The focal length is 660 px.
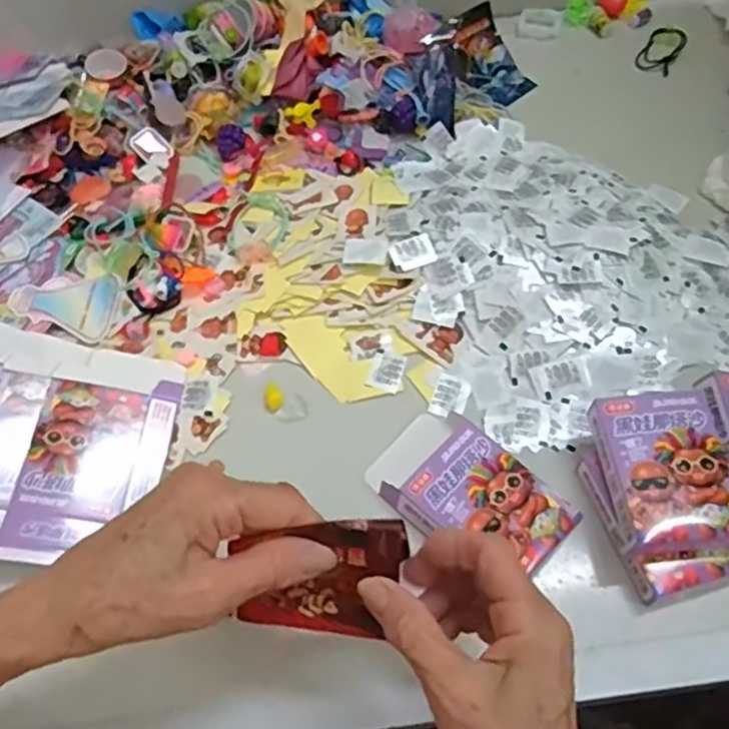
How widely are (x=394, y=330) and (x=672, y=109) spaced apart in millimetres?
355

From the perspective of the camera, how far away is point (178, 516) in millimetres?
266

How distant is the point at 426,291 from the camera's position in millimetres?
487

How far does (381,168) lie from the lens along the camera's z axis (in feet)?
1.842

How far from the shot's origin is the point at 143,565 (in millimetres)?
256

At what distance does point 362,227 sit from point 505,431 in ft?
0.633

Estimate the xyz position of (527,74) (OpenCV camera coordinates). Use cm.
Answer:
(15.7, -28.0, 63.5)

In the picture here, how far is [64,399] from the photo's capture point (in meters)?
0.436

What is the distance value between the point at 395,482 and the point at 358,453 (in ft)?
0.142

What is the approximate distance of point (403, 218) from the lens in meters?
0.513

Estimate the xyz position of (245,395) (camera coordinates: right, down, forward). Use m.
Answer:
(-0.084, 0.022, 0.464)

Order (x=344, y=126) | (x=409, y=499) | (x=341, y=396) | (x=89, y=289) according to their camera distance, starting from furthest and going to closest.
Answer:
(x=344, y=126)
(x=89, y=289)
(x=341, y=396)
(x=409, y=499)

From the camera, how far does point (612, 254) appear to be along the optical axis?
47.0cm

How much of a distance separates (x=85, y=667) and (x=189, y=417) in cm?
16.2

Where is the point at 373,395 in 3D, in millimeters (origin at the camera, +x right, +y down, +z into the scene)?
(6, 21, 460)

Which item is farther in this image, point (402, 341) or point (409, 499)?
point (402, 341)

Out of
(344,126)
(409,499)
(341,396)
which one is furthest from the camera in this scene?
(344,126)

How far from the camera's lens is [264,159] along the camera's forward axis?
0.569 metres

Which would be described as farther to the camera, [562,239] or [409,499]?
[562,239]

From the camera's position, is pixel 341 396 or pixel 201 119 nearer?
pixel 341 396

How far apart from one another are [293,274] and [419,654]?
0.305 meters

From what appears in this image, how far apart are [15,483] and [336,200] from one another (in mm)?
308

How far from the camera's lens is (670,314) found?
469 millimetres
